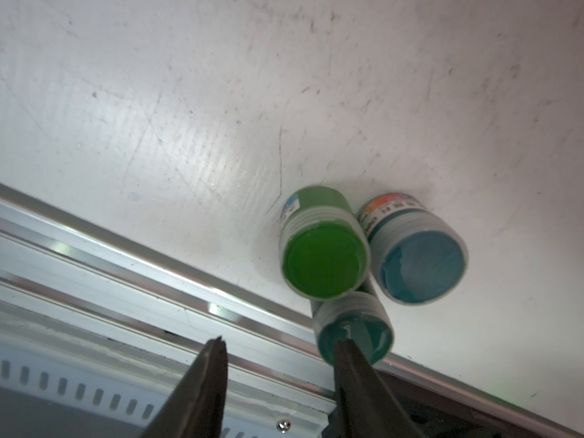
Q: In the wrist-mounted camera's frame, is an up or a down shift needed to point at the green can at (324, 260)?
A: up
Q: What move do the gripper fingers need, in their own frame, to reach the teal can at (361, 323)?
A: 1.2 inches to the right, then 0.1 inches up, then 0.4 inches forward
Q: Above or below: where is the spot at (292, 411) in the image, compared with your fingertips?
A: below
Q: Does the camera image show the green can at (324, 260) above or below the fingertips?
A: above
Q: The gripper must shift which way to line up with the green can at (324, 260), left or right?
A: right
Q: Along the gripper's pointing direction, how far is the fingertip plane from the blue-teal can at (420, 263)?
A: 0.6 inches
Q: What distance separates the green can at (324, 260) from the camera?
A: 3.6 inches
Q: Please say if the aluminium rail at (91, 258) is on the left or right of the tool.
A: left
